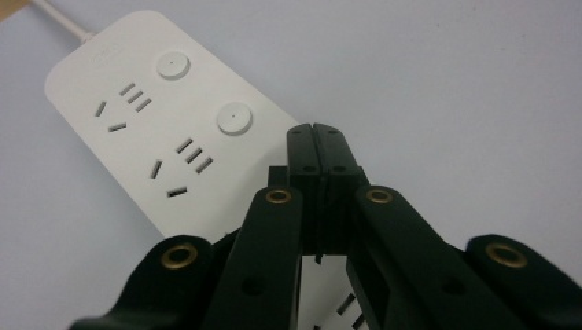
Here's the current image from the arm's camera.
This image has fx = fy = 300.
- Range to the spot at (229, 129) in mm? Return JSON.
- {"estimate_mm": 121}
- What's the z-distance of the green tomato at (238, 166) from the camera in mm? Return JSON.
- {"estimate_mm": null}
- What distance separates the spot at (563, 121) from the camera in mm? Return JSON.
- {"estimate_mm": 149}
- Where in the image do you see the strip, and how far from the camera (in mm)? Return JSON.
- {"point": [137, 138], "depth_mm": 125}
